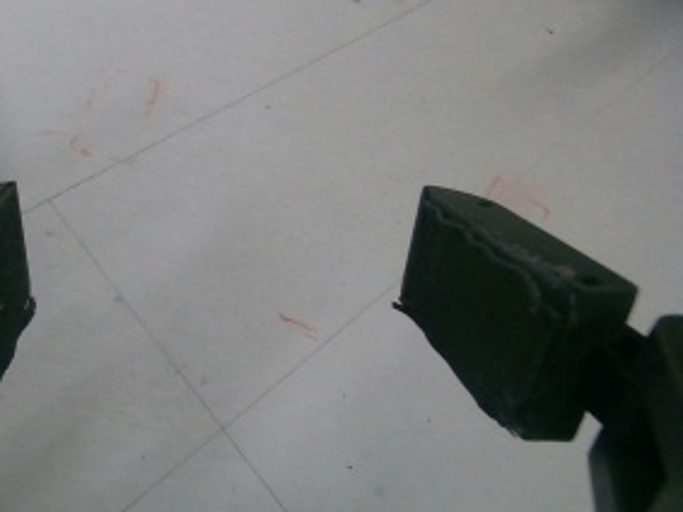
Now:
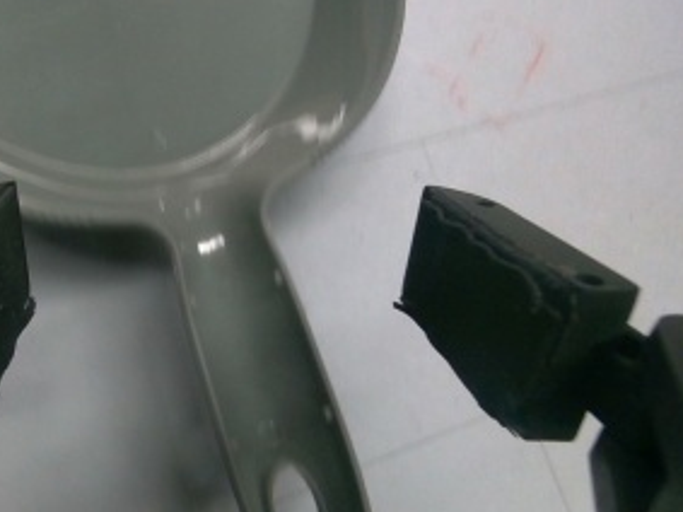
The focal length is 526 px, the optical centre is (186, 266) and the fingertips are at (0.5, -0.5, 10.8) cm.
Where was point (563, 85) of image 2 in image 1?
[188, 110]
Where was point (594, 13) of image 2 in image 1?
[200, 45]
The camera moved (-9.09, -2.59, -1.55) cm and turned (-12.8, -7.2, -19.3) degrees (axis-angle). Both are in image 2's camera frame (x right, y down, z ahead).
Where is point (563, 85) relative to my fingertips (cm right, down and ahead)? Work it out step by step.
Match in image 1: (188, 110)
Lens distortion: small
With the camera's turn undone = (188, 110) rotated by (12.8, 7.2, 19.3) degrees = (336, -8)
Shift in x = 336 - 563 = -227 px
Pixels from centre = 336 - 186 = 150 px
Depth = (focal length · move right - pixels from centre · move ahead) / shift = (526 · (-9.09) - 150 · (-1.55)) / (-227) = (-4781.34 - (-232.5)) / (-227) = -4548.84 / (-227) = 20.0 cm
Right of the camera ≈ 14.5 cm
Down from the camera ≈ -6.9 cm
Offset = (right, down, depth) - fingertips = (14.5, -6.9, 20.0) - (0.5, -0.5, 10.8) = (14.0, -6.4, 9.2) cm
If I closed now, would that point be between the fingertips? no
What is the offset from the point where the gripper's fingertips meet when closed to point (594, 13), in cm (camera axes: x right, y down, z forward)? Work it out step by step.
Match in image 1: (200, 45)
Lens distortion: small
With the camera's turn undone = (200, 45) rotated by (12.8, 7.2, 19.3) degrees = (378, -82)
Shift in x = 378 - 594 = -216 px
Pixels from centre = 378 - 186 = 192 px
Depth = (focal length · move right - pixels from centre · move ahead) / shift = (526 · (-9.09) - 192 · (-1.55)) / (-216) = (-4781.34 - (-297.6)) / (-216) = -4483.74 / (-216) = 20.8 cm
Right of the camera ≈ 16.4 cm
Down from the camera ≈ -10.1 cm
Offset = (right, down, depth) - fingertips = (16.4, -10.1, 20.8) - (0.5, -0.5, 10.8) = (15.9, -9.6, 10.0) cm
If I closed now, would that point be between the fingertips? no
